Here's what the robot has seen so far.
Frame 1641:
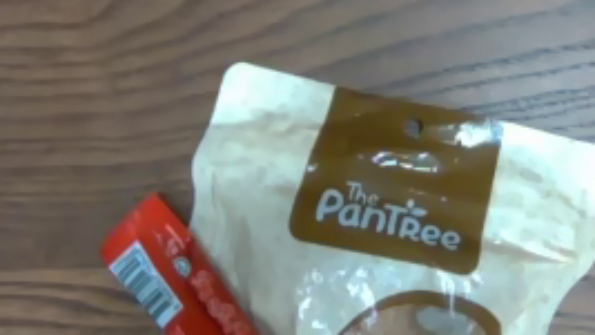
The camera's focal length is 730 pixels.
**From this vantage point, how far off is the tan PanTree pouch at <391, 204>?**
Approx. 0.265 m

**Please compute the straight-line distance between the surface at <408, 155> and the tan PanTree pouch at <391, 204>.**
Approx. 0.021 m

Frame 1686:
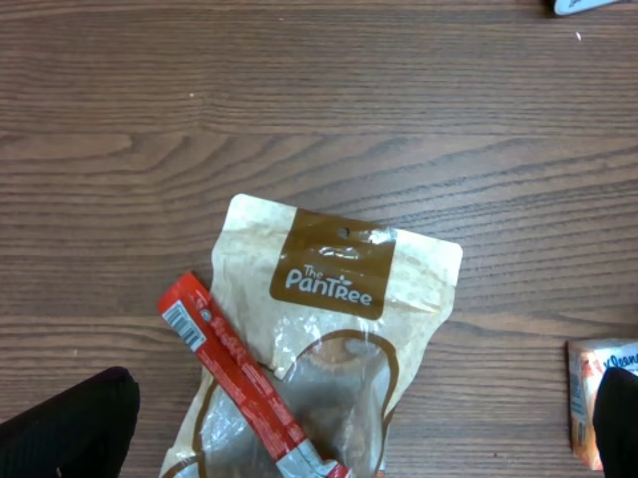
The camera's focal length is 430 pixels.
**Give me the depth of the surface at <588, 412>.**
Approx. 0.084 m

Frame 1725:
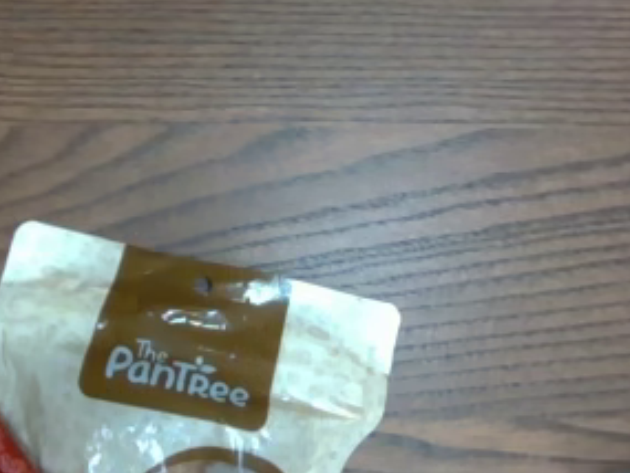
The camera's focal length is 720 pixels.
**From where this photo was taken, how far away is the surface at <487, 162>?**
Approx. 0.307 m

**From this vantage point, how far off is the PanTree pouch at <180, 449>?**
Approx. 0.246 m

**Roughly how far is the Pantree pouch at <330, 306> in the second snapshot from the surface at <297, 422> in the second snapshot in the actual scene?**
Approx. 0.071 m

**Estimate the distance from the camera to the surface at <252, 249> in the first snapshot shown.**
Approx. 0.272 m

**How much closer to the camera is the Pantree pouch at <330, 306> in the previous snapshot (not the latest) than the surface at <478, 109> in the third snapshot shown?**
0.053 m

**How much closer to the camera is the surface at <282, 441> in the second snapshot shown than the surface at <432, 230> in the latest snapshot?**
0.051 m

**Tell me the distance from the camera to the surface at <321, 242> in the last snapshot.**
Approx. 0.293 m

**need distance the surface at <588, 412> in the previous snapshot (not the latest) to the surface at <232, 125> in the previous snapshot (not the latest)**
Approx. 0.266 m

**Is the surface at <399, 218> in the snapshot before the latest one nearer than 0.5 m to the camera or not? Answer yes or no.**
Yes

